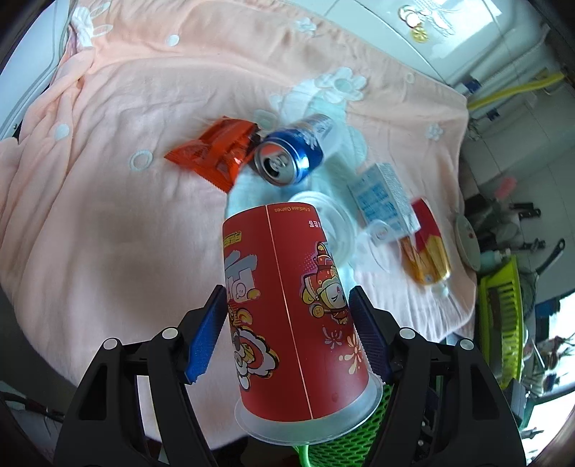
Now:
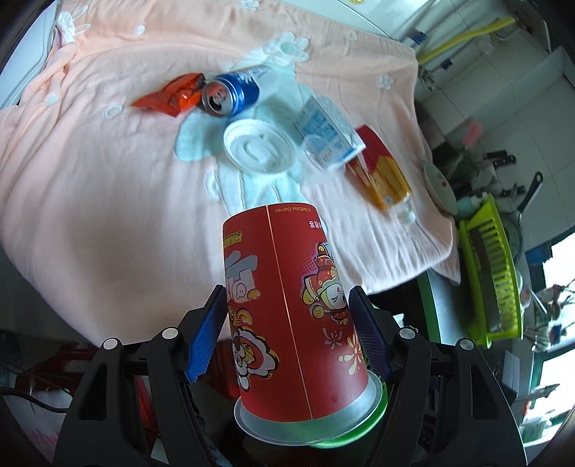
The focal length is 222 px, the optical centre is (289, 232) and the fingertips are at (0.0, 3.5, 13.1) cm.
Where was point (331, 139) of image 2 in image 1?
[389, 218]
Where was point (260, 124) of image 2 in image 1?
[319, 196]
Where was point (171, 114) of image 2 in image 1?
[222, 187]
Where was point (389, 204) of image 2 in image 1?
[428, 282]
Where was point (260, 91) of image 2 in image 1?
[323, 156]
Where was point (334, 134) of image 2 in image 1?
[394, 214]
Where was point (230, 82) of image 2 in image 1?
[293, 146]
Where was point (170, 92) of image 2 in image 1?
[218, 151]
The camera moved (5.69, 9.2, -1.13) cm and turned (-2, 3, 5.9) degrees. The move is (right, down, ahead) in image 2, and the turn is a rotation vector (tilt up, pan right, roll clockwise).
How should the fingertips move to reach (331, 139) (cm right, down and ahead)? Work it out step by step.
Match in image 1: (389, 218)
Lens distortion: too large to triangulate
Depth ≈ 29.7 cm
Right of the camera ≈ 6.1 cm
Down from the camera ≈ -13.4 cm
From the fingertips = (right, down, depth) − fingertips = (6.1, -13.4, 29.7) − (0.0, 3.5, 13.1) = (6.1, -16.9, 16.6) cm
Would closing now pinch that exact spot? no
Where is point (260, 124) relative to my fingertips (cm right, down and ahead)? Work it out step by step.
Match in image 1: (319, 196)
Lens distortion: too large to triangulate
Depth ≈ 27.9 cm
Right of the camera ≈ -4.0 cm
Down from the camera ≈ -14.8 cm
From the fingertips = (right, down, depth) − fingertips = (-4.0, -14.8, 27.9) − (0.0, 3.5, 13.1) = (-4.0, -18.3, 14.8) cm
Would closing now pinch that exact spot? no
